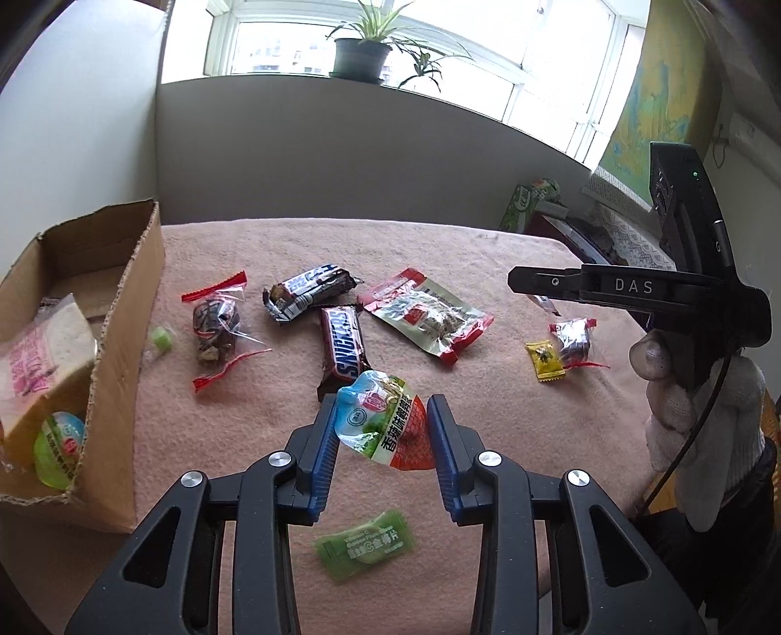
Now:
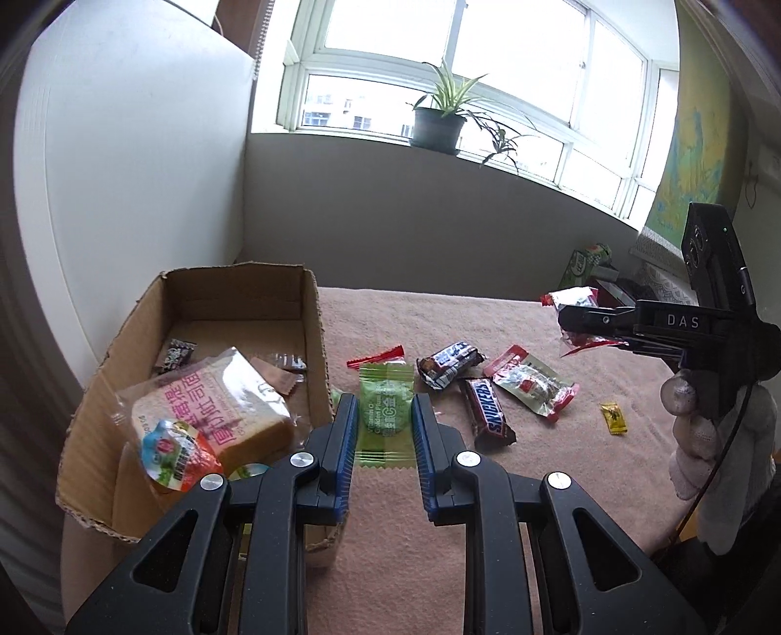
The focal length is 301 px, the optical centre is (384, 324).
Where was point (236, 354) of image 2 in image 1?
[71, 303]
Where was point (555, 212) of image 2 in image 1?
[494, 143]
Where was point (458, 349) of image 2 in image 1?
[320, 273]
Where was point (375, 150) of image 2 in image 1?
[287, 84]
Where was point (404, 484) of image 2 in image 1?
[217, 443]
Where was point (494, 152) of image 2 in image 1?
[415, 75]
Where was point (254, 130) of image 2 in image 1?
[165, 80]
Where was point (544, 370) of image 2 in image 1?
[446, 298]
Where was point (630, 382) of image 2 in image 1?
[572, 319]
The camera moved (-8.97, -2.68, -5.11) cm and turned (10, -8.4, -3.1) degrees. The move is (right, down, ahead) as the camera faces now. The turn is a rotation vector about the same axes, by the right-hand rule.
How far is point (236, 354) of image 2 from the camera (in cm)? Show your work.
Same point in image 1: (71, 303)
Lens distortion: too large to triangulate
Depth ~ 20.7 cm
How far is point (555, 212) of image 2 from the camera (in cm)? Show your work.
Same point in image 1: (494, 143)
Lens distortion: too large to triangulate
Depth ~ 84.1 cm
